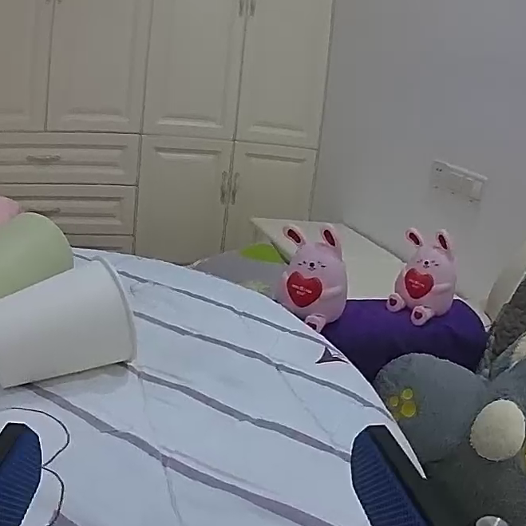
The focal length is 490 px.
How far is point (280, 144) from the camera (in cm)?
207.2
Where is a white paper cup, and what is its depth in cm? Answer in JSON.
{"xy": [72, 321], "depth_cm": 28.6}
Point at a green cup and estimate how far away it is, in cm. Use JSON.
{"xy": [27, 249], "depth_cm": 35.9}
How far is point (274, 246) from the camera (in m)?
1.534
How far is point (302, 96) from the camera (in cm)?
200.1
